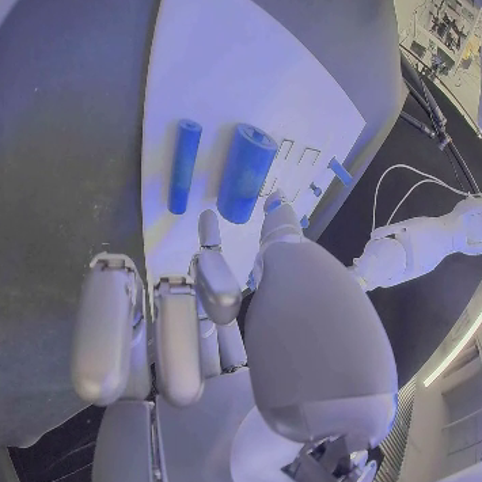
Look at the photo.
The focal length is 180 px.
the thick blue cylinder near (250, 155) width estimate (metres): 0.031
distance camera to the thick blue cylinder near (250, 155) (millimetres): 115
